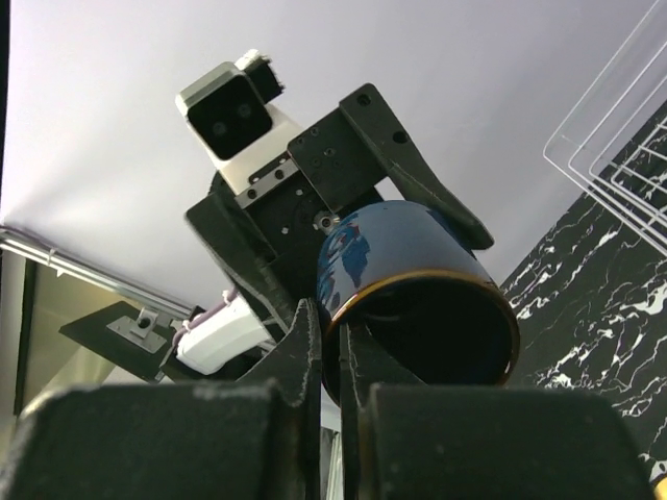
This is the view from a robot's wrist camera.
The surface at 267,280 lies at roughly 0.20 m from the camera.
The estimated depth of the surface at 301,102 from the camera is 0.66 m.
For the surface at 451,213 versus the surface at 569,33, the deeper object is the surface at 569,33.
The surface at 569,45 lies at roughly 0.58 m from the camera.
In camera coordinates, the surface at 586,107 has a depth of 0.62 m.
